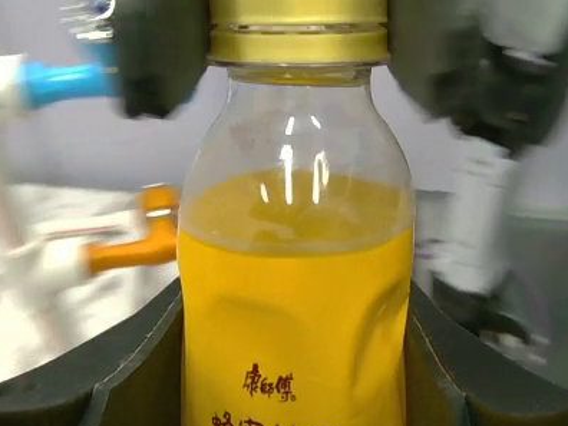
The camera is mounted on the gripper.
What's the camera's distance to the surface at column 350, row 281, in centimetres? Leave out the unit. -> 9.0
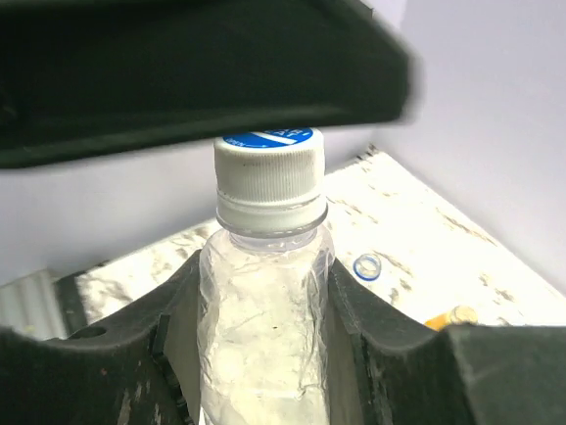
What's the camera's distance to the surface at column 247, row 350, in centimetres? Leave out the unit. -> 10.2
